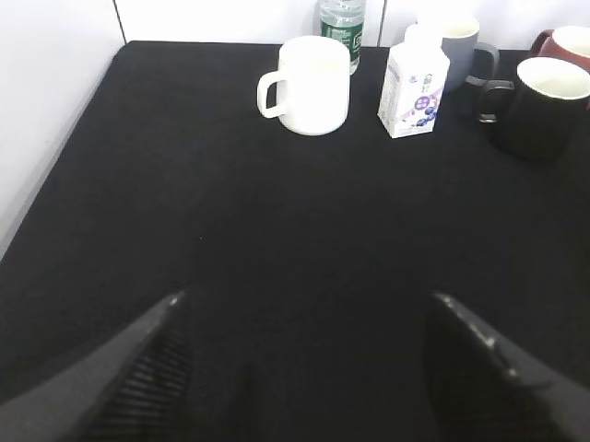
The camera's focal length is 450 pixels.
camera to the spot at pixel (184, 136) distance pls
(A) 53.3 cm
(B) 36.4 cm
(A) 53.3 cm
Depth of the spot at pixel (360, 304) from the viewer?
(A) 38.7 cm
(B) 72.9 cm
(A) 38.7 cm
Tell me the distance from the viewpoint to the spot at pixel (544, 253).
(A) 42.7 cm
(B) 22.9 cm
(A) 42.7 cm
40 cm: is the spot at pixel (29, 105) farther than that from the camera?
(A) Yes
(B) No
(A) Yes
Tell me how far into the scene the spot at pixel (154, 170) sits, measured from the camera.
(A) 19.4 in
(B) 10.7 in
(A) 19.4 in
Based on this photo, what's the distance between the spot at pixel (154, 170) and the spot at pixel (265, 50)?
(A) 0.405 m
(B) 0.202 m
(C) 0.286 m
(C) 0.286 m
